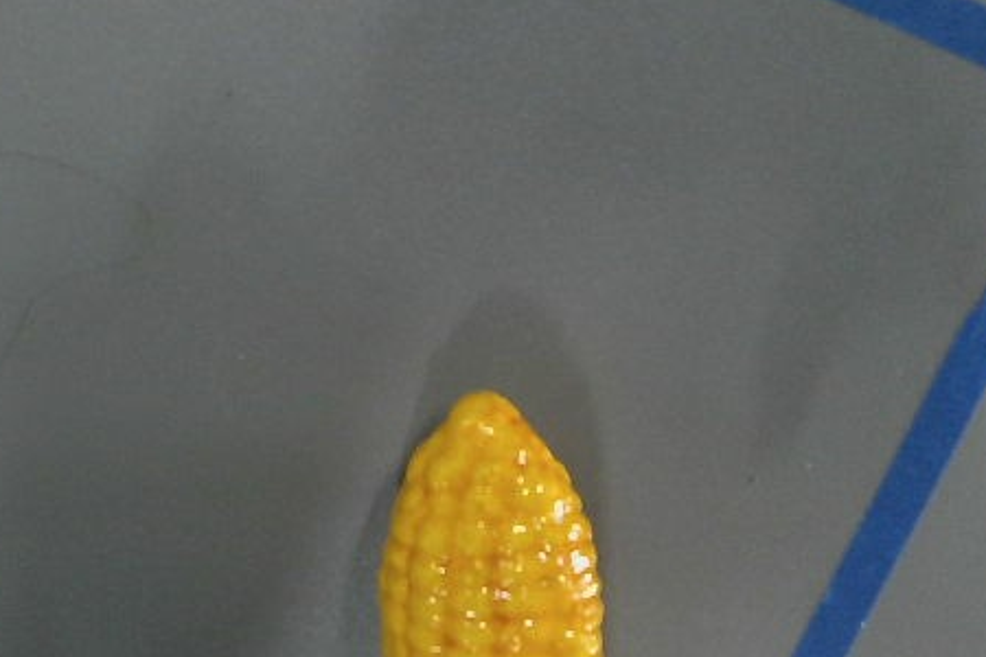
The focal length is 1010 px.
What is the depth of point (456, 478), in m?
0.166
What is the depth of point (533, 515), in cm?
16.4
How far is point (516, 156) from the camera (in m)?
0.185
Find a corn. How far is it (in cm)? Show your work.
Location: (487, 579)
Opposite edges: (381, 563), (593, 558)
Apparent size = sqrt((593 - 381)**2 + (563 - 558)**2) = 212 px
Real size ~ 3.6 cm
Distance from the camera = focal length * real size / apparent size = 1010 * 3.6 / 212 = 17.2 cm
